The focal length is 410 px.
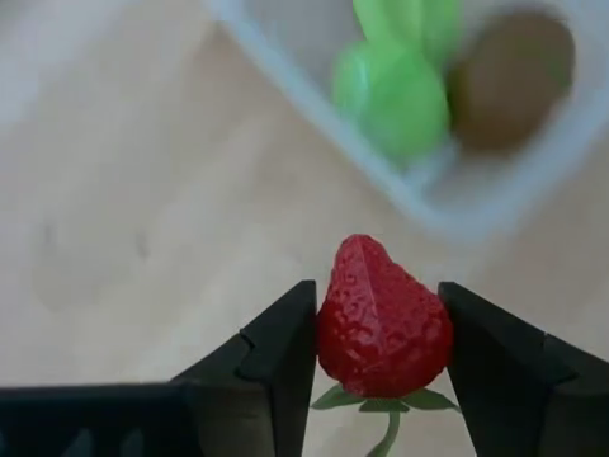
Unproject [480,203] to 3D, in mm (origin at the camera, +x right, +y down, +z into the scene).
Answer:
(86, -12, 194)

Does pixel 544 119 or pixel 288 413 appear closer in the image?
pixel 288 413

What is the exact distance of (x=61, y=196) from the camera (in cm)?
22.8

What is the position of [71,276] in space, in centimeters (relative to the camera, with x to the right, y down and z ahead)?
(-11.9, 2.5, 22.2)

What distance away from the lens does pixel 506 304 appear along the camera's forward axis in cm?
18.7

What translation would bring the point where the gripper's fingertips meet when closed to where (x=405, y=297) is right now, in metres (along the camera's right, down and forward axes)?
(0.000, -0.006, -0.023)

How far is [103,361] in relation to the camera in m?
0.214

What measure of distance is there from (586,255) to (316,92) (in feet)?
0.512

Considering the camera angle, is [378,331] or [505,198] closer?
[378,331]

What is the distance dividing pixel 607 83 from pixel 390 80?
4.82 inches

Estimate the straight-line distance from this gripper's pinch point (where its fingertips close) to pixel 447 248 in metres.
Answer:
0.099

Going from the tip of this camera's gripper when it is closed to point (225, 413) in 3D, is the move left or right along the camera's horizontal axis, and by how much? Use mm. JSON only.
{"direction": "left", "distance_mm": 30}

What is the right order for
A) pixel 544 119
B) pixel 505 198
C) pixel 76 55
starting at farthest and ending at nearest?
pixel 76 55 > pixel 505 198 > pixel 544 119

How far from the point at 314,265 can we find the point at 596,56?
0.581 feet

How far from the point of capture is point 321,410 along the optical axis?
19.4 cm

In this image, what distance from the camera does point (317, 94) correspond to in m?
0.212

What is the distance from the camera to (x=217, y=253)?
0.693 feet

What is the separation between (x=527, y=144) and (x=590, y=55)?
7.6cm

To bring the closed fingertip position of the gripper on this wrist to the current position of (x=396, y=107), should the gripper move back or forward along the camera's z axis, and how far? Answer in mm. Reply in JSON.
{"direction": "forward", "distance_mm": 51}

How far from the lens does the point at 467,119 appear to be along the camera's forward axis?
16.3cm

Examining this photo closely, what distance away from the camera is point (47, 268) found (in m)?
0.224

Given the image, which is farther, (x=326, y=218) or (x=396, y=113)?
(x=326, y=218)

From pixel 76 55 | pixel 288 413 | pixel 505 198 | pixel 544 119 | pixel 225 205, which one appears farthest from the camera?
pixel 76 55

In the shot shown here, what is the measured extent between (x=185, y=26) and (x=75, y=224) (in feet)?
0.393

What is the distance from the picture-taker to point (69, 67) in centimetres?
23.5

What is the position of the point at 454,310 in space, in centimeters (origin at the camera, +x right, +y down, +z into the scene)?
(3.4, 1.8, 8.9)

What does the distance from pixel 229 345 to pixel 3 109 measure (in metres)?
0.239
